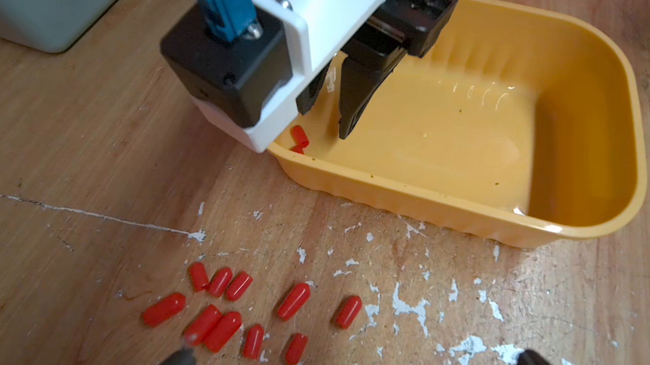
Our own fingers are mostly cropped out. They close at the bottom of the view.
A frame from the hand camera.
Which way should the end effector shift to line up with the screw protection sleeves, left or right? Horizontally, the screw protection sleeves are offset from the gripper to the left.
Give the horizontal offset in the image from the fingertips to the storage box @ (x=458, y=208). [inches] The TCP must translate sideways to align with the storage box, by 2.5 inches to the right.
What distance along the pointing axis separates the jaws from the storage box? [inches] The forward offset of the storage box from the gripper's fingertips along the gripper's axis is 3.8 inches.
